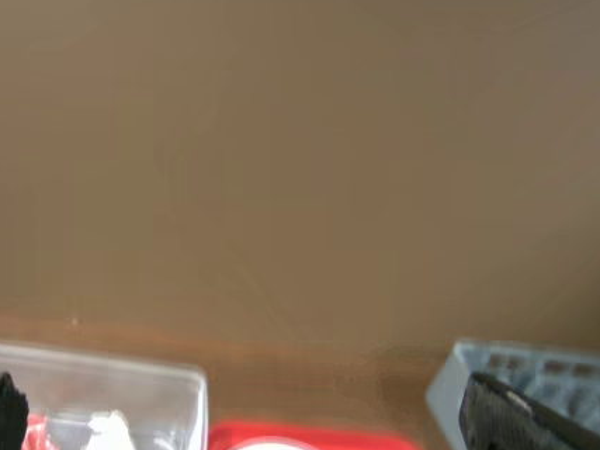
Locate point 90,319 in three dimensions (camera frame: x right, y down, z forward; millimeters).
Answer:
(-330, 150, 682)

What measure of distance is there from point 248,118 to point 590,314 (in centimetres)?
65.5

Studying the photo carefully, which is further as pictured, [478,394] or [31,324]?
[31,324]

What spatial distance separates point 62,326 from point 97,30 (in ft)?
1.43

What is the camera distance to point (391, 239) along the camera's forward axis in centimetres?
69.5

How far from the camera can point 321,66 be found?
569 millimetres

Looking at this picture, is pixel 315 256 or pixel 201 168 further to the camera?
pixel 315 256

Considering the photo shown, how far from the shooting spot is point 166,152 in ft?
1.93

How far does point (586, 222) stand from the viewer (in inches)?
28.71

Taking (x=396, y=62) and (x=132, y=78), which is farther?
(x=396, y=62)

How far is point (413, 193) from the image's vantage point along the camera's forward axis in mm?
667

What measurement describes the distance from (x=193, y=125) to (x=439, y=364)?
568 mm

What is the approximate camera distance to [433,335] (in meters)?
0.78

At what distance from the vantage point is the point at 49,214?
23.55 inches

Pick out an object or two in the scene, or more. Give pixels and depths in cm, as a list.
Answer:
- tub [75,381]: 49.5 cm

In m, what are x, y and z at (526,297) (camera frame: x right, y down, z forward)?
(0.360, 0.117, 0.775)

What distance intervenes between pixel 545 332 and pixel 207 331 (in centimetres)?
56.8

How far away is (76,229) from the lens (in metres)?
0.61
